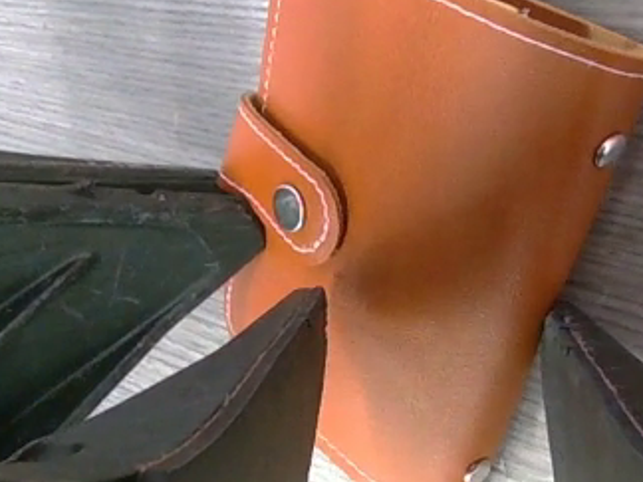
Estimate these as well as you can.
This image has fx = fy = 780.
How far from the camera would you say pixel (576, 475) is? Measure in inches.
approx. 4.3 in
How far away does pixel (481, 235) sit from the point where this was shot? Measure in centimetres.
approx. 13.3 cm
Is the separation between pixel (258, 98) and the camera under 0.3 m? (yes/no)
yes
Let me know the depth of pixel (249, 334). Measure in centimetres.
approx. 12.4 cm
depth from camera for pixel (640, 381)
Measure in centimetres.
approx. 9.6 cm
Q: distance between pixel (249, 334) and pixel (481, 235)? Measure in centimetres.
approx. 4.2 cm
